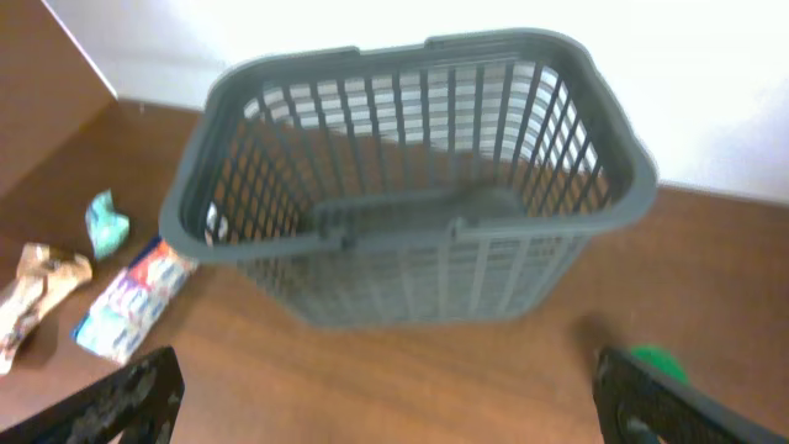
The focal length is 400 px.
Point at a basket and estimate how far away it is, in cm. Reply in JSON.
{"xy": [409, 174], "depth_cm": 64.5}
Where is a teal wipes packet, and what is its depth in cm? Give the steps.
Location: (107, 223)
Endpoints: (99, 193), (115, 251)
Apparent size = √((115 - 99)² + (251 - 193)²) = 60 px
True size ≈ 11.2 cm
Depth = focal length · true size / apparent size = 400 · 11.2 / 60 = 74.7 cm
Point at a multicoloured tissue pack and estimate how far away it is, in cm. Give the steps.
Location: (111, 332)
Endpoints: (110, 284), (157, 318)
Apparent size = √((157 - 110)² + (318 - 284)²) = 58 px
True size ≈ 8.3 cm
Depth = focal length · true size / apparent size = 400 · 8.3 / 58 = 57.2 cm
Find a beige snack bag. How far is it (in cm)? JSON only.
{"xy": [53, 270], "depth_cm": 64.7}
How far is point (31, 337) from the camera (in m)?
0.619
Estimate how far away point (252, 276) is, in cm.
39.6
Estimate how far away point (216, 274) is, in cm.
65.5
